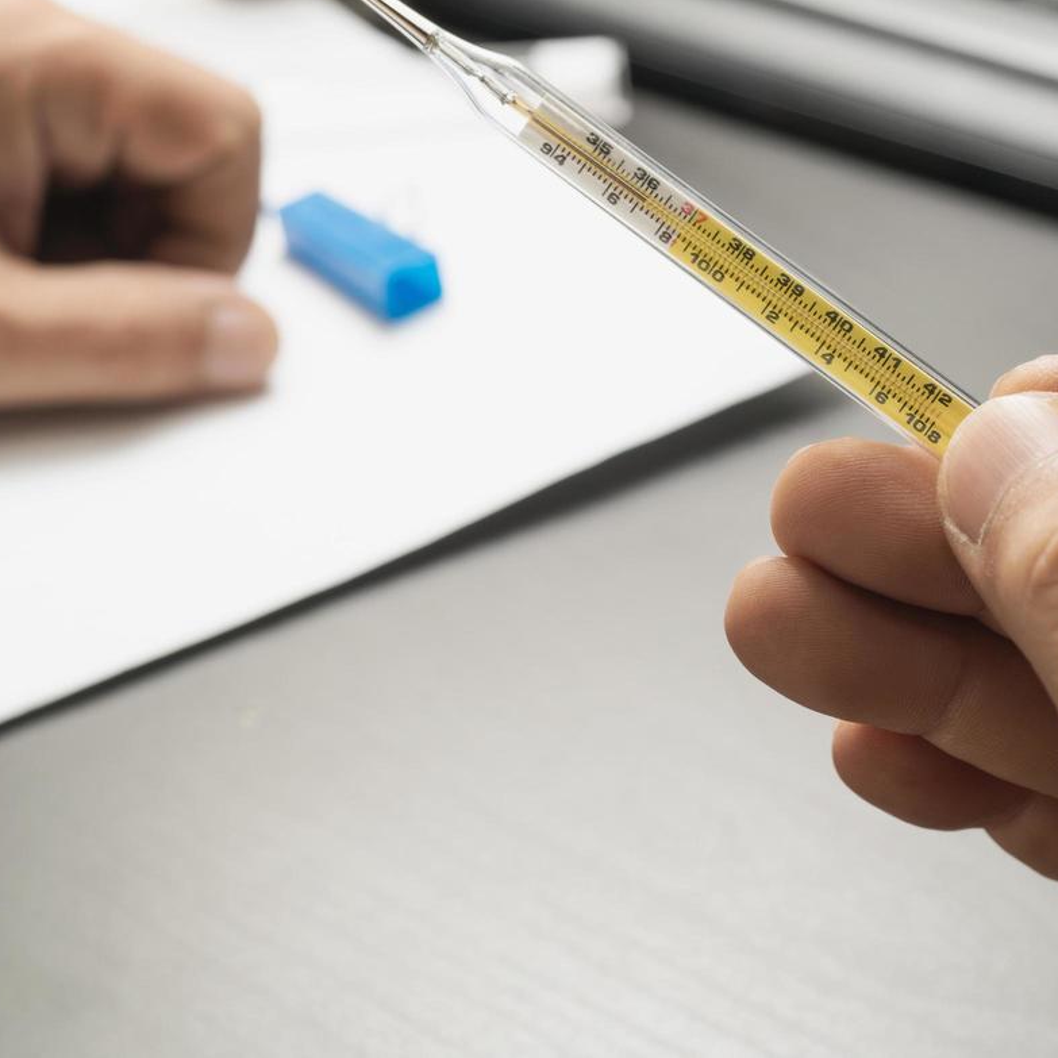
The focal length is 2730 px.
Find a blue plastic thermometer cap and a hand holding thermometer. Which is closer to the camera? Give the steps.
Blue plastic thermometer cap: pixel (361, 257), depth ≈ 49.8 cm
Hand holding thermometer: pixel (692, 234), depth ≈ 40.9 cm
Compare the depths: 40.9 < 49.8
Closer to the camera: hand holding thermometer
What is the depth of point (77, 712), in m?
0.419
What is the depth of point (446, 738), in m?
0.418
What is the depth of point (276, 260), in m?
0.516
